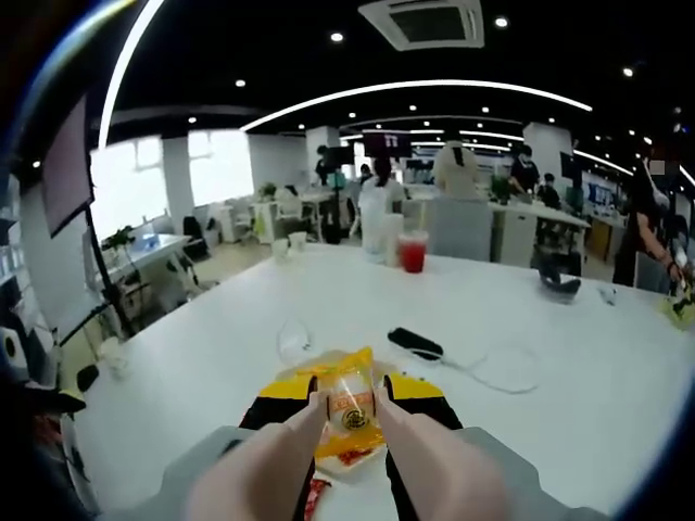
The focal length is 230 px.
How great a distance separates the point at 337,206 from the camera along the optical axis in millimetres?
3906

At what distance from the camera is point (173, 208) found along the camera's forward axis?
3.516 meters

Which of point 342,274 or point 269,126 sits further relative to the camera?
point 269,126

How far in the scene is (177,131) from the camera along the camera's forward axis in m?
3.064

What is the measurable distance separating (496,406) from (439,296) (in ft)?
1.151

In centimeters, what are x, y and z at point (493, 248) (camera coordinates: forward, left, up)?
(240.2, -172.2, 25.4)

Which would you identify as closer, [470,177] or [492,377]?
[492,377]

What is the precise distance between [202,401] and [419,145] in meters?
6.411

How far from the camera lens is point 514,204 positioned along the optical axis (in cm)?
230.0

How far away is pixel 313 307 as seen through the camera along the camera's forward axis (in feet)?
1.896

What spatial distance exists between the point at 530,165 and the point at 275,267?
4.016 meters

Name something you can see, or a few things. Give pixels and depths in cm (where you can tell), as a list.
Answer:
- yellow snack packet (350, 419): 9.7 cm
- white table (586, 369)

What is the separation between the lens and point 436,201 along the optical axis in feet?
4.382

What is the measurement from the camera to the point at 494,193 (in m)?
2.361

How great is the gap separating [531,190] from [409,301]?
380.6 cm

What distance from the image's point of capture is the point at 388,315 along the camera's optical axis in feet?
1.727

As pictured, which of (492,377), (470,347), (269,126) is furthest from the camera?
(269,126)

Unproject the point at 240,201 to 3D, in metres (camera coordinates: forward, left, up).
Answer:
(4.137, 2.258, 1.374)
